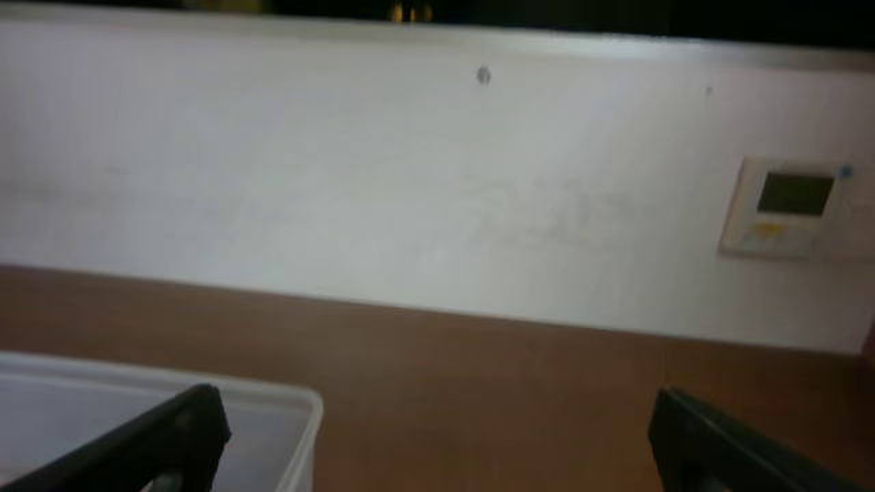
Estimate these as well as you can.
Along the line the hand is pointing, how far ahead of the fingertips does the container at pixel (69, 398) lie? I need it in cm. I'd say 17.7cm.
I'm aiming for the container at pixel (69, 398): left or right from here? Going by the photo, left.
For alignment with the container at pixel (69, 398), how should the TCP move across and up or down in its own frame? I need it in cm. The gripper should go 27.4cm left and 17.0cm down.
